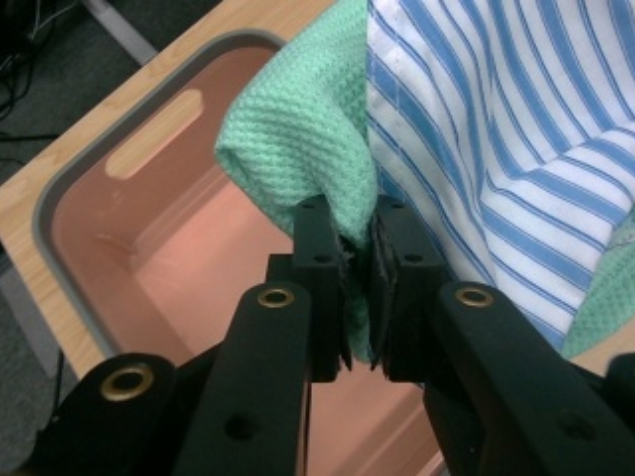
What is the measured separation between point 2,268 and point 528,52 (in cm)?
144.0

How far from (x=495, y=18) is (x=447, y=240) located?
0.220ft

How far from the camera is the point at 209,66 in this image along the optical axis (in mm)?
292

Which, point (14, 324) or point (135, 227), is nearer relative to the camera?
point (135, 227)

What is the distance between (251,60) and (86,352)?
0.25 metres

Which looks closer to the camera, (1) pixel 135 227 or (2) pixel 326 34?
(2) pixel 326 34

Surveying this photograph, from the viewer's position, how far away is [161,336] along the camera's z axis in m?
0.28

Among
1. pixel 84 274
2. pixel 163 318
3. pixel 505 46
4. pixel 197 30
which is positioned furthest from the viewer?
pixel 197 30

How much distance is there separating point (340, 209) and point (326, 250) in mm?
16

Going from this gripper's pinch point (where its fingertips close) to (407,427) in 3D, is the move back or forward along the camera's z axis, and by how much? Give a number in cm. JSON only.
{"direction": "forward", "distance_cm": 14.1}

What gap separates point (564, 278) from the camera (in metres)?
0.10

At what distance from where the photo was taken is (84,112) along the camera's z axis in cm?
140.8

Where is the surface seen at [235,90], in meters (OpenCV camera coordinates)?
(-0.060, -0.108, 0.315)

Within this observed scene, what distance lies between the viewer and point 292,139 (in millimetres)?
101

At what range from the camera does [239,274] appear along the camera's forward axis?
1.029 ft

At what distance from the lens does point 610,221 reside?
0.10m

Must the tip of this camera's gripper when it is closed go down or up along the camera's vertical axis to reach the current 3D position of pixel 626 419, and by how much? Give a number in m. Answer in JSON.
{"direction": "down", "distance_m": 0.021}

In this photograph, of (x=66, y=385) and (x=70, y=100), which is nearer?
(x=66, y=385)

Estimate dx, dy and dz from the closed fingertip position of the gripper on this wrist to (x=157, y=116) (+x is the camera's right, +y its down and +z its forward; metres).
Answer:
(-0.118, -0.085, 0.179)

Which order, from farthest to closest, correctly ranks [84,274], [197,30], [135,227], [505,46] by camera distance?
[197,30] → [135,227] → [84,274] → [505,46]

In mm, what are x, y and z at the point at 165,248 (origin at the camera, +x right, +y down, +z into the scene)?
(-117, 8, 333)

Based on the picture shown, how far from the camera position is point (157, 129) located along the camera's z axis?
0.974 feet

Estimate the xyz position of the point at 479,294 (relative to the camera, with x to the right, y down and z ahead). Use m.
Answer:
(0.028, 0.010, 0.073)

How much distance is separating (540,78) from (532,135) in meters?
0.02

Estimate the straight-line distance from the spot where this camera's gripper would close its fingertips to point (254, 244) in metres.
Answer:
0.21

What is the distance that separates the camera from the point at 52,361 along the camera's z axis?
3.482ft

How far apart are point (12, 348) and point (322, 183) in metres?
1.31
